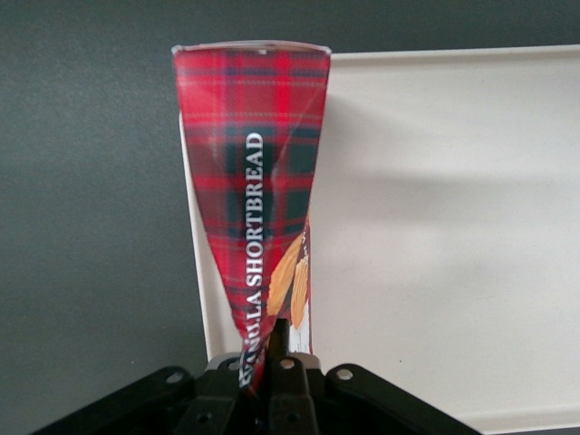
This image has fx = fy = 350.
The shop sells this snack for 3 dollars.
Of the point at (269, 162) and the cream-white tray at (445, 236), which has the smaller depth?
Answer:
The point at (269, 162).
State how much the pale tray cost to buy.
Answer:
Can't tell from the photo.
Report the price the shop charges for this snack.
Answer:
The shop charges 3 dollars for this snack.
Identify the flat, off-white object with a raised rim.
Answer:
A tray
Estimate the camera's range to the point at (437, 377).
Answer:
Approx. 258 mm.
Estimate depth: the red cookie box at (250, 195).
Answer:
Approx. 86 mm.
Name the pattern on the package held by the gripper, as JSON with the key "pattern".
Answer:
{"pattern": "plaid"}
What distance separates the red cookie box at (250, 195) from the cream-white tray at (445, 236)?
Answer:
Approx. 186 mm.
